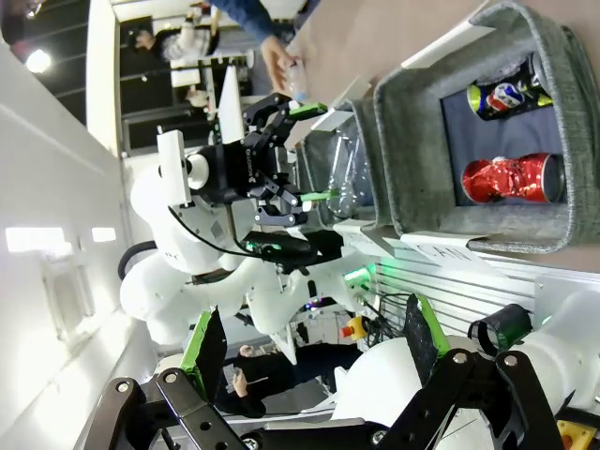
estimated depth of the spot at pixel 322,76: 0.824 metres
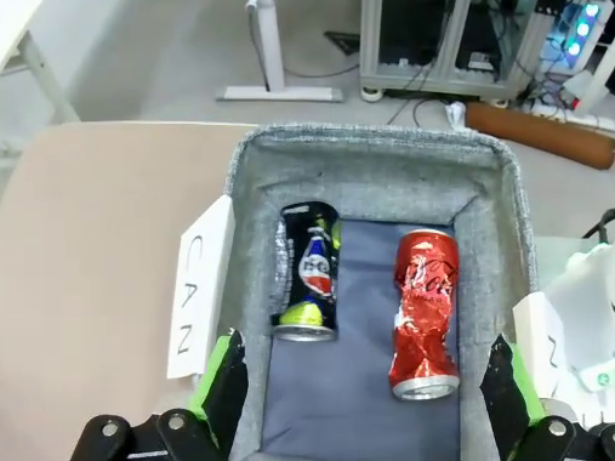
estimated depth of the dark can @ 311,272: 0.349 metres
